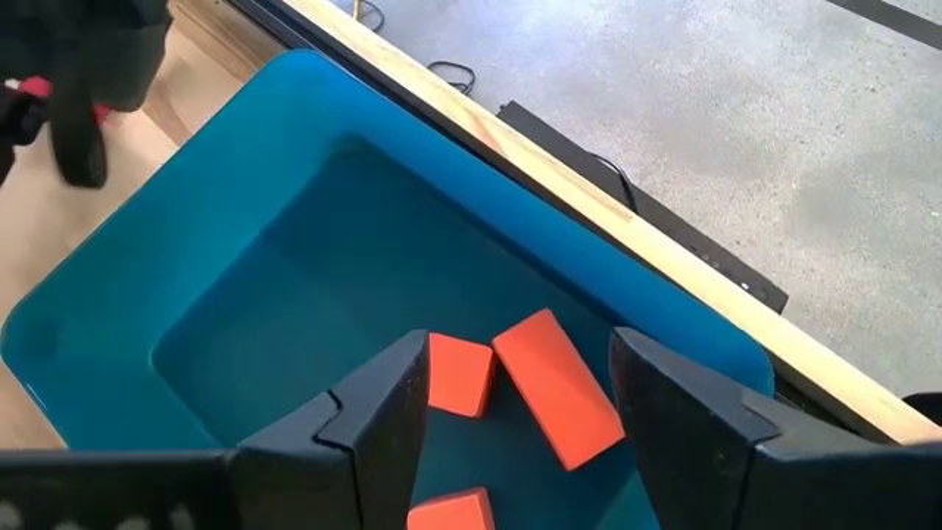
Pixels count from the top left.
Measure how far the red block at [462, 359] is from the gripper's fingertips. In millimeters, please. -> The fingertips are 102 mm from the red block at [462, 359].
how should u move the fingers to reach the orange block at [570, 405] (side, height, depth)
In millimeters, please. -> Move the gripper 27 mm right, 65 mm down and 66 mm forward.
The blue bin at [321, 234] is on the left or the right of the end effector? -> Left, no doubt.
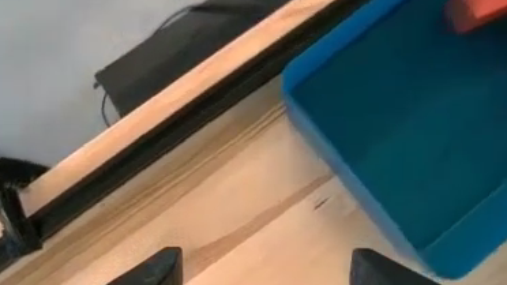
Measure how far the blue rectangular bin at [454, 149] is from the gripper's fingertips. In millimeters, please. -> The fingertips are 309 mm from the blue rectangular bin.
